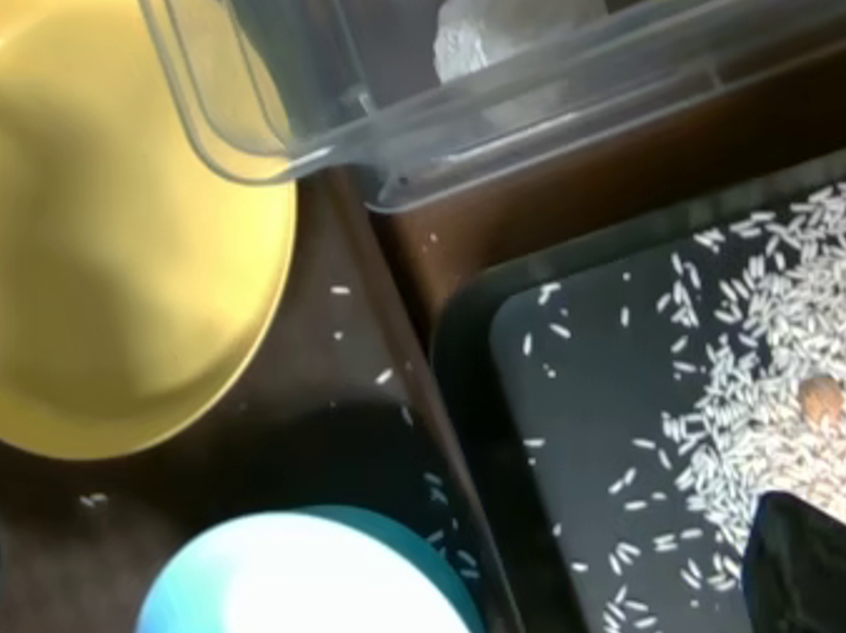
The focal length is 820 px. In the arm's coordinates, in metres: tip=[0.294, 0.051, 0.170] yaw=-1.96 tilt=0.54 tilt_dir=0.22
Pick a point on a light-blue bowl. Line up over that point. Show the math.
Light-blue bowl: at (309, 616)
Spot straight below the gripper: (540, 379)
Error right in the picture ≈ -0.080 m
Error up in the picture ≈ -0.088 m
Picture right, in the arm's axes = (cos(yaw), sin(yaw)) = (cos(-1.96), sin(-1.96)) = (-0.379, -0.925)
Picture up, in the arm's axes = (-sin(yaw), cos(yaw)) = (0.925, -0.379)
Move = error right · picture right + error up · picture up = -0.080 · (-0.379, -0.925) + (-0.088) · (0.925, -0.379) = (-0.051, 0.107) m
New position = tip + move = (0.294, 0.051) + (-0.051, 0.107) = (0.243, 0.158) m
Distance to move = √((-0.051)² + 0.107²) = 0.119 m
Lined up before moving (within 0.02 m)? 0.119 ≥ 0.02, so no
